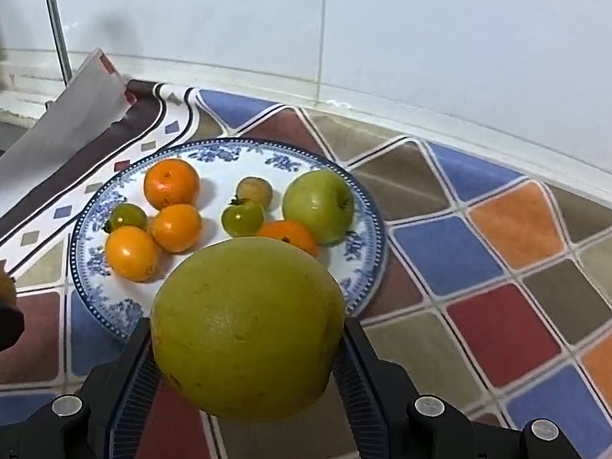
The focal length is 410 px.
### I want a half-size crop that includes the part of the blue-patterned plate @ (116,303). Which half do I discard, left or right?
Right.

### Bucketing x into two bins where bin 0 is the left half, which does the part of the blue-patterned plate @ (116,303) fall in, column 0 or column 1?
Column 0.

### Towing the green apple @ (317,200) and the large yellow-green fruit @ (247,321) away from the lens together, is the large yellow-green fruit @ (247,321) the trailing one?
Yes.

